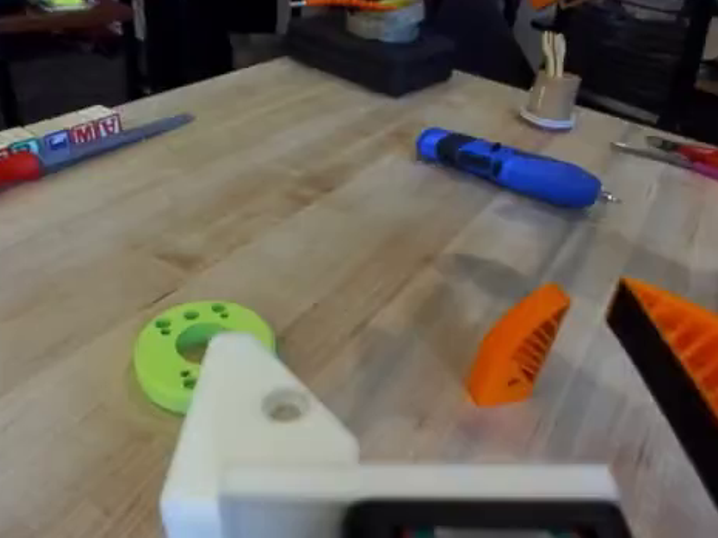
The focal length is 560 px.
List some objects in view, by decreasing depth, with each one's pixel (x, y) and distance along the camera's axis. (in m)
1. black case: [323, 42]; 0.856 m
2. wooden letter block: [107, 125]; 0.603 m
3. blue electric screwdriver: [547, 180]; 0.591 m
4. wooden letter block: [87, 132]; 0.586 m
5. wooden letter block: [59, 141]; 0.563 m
6. orange plastic wedge: [508, 362]; 0.349 m
7. green plastic ring: [169, 379]; 0.338 m

